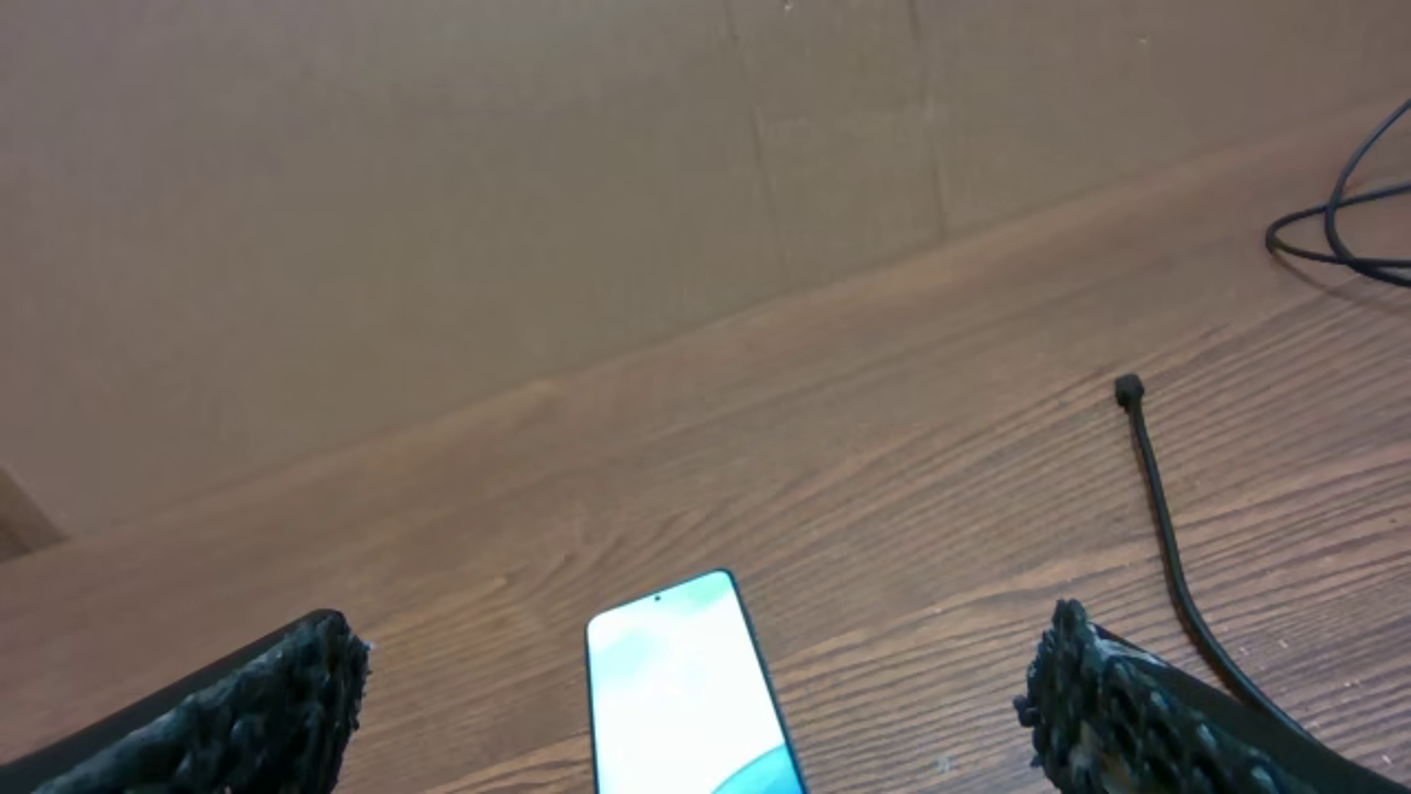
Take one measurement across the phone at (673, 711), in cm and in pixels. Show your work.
True span ≈ 7.4 cm
Endpoints: (594, 738), (767, 679)
Apparent span = √((767 − 594)² + (738 − 679)²) = 183 px
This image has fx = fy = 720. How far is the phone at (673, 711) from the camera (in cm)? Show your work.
Depth = focal length × true span ÷ apparent span = 720 × 7.4 ÷ 183 = 29.1 cm
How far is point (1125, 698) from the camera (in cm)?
8.0
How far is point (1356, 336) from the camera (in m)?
0.375
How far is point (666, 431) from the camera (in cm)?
49.4
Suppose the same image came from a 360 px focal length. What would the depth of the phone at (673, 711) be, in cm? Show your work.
Depth = focal length × true span ÷ apparent span = 360 × 7.4 ÷ 183 = 14.6 cm
